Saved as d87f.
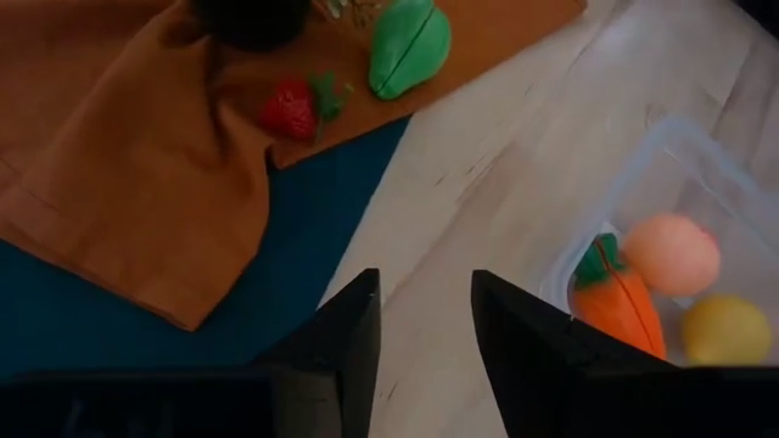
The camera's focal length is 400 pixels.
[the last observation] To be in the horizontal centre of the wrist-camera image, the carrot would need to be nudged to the left.
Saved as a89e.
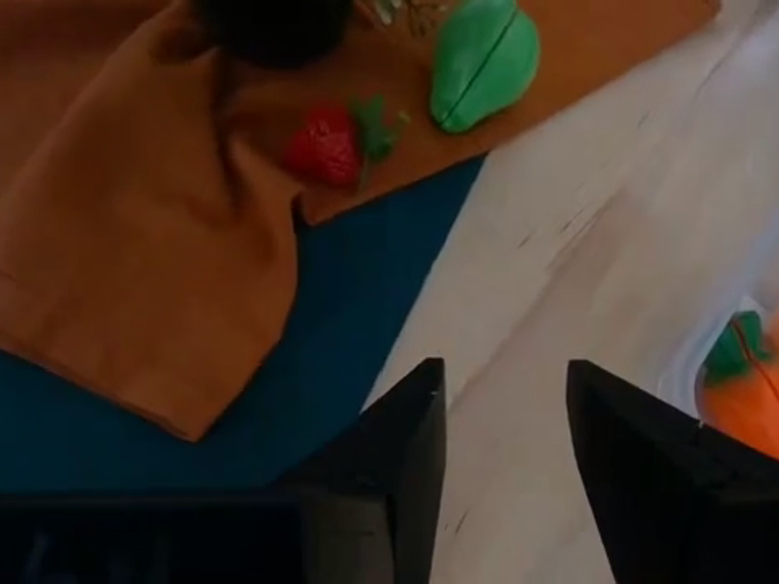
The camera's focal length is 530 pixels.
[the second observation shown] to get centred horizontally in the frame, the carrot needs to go left.
